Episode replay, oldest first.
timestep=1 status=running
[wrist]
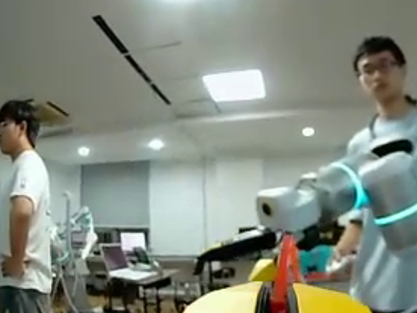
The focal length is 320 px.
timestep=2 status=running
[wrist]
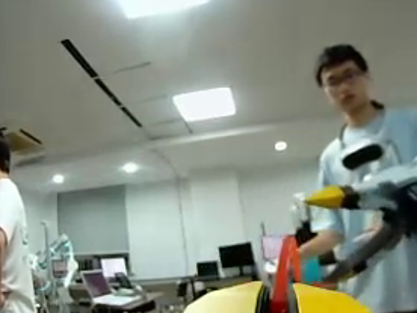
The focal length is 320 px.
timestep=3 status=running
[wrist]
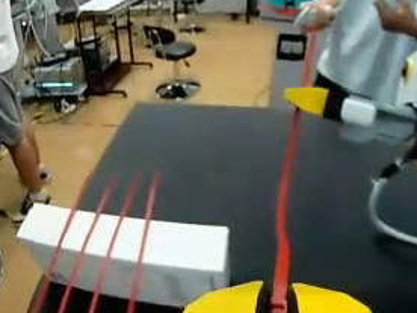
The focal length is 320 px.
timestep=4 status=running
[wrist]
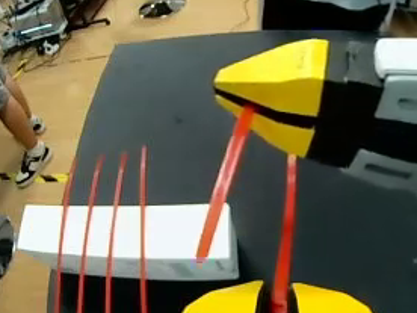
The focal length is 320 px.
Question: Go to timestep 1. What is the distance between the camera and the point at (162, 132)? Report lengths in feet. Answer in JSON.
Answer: {"value_ft": 14.8}

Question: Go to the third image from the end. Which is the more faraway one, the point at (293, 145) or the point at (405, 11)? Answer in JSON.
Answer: {"value": "point at (293, 145)"}

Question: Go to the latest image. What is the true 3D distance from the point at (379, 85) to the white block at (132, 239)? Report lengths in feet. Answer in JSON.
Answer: {"value_ft": 1.0}

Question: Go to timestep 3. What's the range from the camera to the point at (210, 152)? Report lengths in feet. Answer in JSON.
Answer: {"value_ft": 2.2}

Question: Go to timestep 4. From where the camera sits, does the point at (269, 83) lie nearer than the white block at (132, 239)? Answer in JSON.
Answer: {"value": true}

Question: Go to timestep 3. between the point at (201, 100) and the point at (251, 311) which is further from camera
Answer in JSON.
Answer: {"value": "point at (201, 100)"}

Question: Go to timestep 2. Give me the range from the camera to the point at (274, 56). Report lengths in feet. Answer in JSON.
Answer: {"value_ft": 8.8}

